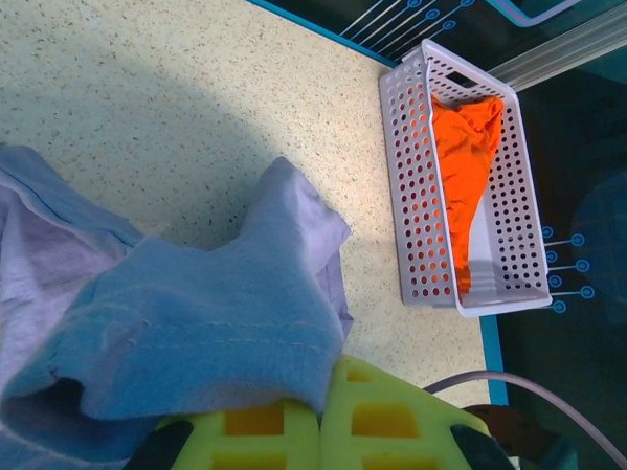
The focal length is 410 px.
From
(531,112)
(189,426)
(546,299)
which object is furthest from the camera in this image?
(531,112)

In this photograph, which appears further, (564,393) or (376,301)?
(564,393)

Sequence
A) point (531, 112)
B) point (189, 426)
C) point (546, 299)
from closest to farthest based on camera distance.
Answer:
point (189, 426) → point (546, 299) → point (531, 112)

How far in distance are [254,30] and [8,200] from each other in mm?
299

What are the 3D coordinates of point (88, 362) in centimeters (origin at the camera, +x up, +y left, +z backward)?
(-2.3, 4.0, -7.2)

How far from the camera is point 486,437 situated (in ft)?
0.19

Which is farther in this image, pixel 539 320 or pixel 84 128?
pixel 539 320

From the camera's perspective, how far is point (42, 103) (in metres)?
0.30

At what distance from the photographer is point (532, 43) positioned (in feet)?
1.93

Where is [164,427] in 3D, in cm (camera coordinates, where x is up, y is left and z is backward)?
(-2.9, 2.2, -6.2)

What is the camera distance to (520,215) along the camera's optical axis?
2.060 feet

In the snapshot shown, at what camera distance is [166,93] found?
0.36 m

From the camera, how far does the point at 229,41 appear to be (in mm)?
412

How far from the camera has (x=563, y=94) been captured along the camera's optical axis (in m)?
0.59

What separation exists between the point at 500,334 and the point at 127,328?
0.68m

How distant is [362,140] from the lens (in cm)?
51.4

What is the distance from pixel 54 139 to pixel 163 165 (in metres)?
0.08

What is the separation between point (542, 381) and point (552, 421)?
55mm

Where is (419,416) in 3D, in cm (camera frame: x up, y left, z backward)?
(-2.9, -1.7, -6.6)

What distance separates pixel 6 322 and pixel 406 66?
48.4 centimetres

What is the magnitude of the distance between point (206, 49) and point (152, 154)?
12.8cm

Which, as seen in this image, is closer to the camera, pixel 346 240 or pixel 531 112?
pixel 346 240

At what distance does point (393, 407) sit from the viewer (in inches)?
2.73
